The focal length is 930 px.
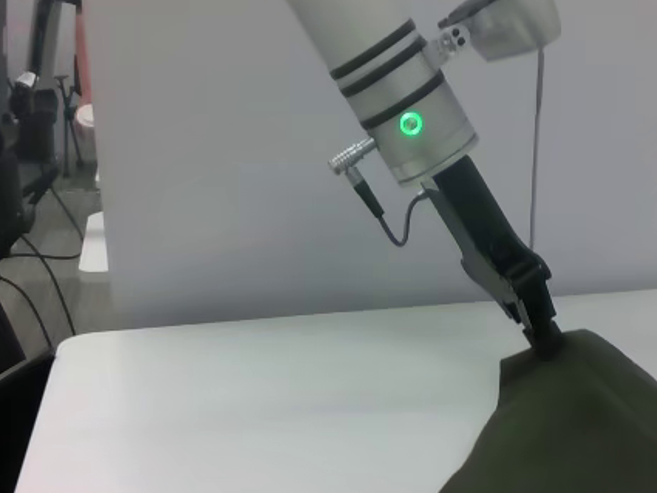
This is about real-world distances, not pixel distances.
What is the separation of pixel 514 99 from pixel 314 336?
28.0cm

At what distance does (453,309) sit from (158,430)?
1.098 feet

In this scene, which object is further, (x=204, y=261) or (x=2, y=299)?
(x=2, y=299)

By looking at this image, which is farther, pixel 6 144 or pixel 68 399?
pixel 6 144

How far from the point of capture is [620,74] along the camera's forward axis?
858mm

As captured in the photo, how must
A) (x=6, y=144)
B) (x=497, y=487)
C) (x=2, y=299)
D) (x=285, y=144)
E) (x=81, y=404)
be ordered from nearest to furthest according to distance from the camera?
1. (x=497, y=487)
2. (x=81, y=404)
3. (x=285, y=144)
4. (x=6, y=144)
5. (x=2, y=299)

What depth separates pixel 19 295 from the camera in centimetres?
200.6

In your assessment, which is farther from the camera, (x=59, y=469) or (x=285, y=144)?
(x=285, y=144)

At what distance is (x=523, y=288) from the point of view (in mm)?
639

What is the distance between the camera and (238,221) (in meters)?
0.851

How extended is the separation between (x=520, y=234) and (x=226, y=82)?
309mm

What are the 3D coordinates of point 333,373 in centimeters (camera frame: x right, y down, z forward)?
(0.4, 9.8, 72.0)

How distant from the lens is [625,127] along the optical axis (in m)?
0.874

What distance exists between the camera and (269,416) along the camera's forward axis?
0.646 meters

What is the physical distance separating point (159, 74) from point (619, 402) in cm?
46.0

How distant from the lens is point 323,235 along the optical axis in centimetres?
86.5

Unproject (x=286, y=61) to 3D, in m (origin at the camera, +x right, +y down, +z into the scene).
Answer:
(-0.036, -0.159, 0.814)

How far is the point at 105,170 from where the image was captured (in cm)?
82.7

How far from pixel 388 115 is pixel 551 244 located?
36.9 cm

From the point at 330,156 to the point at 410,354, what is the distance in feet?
0.659

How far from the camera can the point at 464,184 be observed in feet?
2.013

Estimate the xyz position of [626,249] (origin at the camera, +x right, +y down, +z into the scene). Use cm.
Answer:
(29.1, 0.3, 91.0)

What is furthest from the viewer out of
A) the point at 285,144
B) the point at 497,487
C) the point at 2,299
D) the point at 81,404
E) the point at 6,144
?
the point at 2,299
